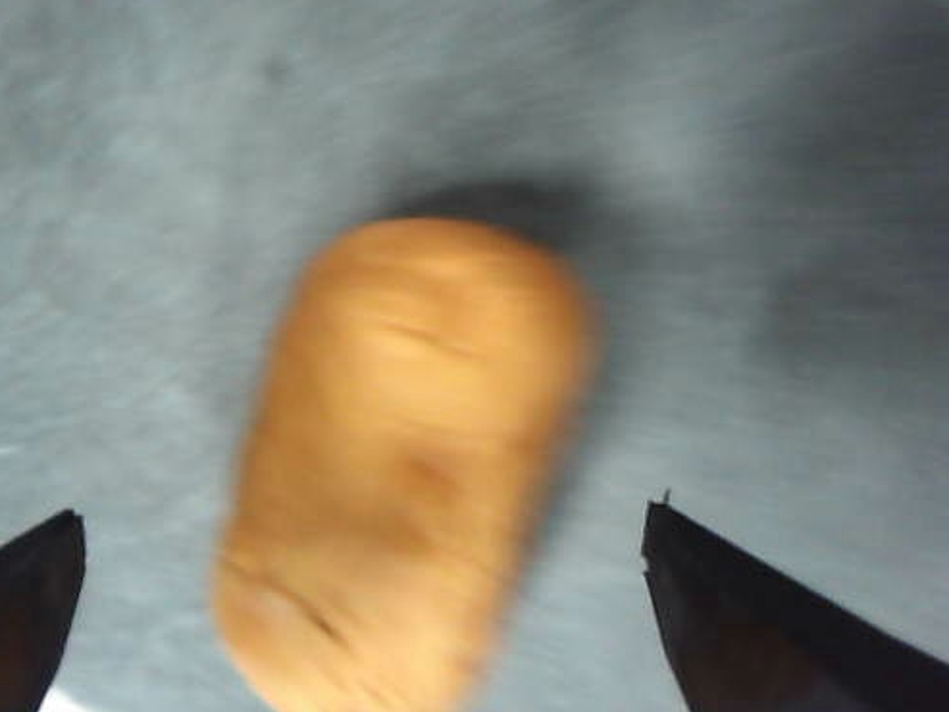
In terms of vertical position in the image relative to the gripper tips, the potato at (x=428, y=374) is further up.
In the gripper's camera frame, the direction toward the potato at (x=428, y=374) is up.
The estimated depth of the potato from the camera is 12 centimeters.
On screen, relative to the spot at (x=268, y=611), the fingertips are higher.
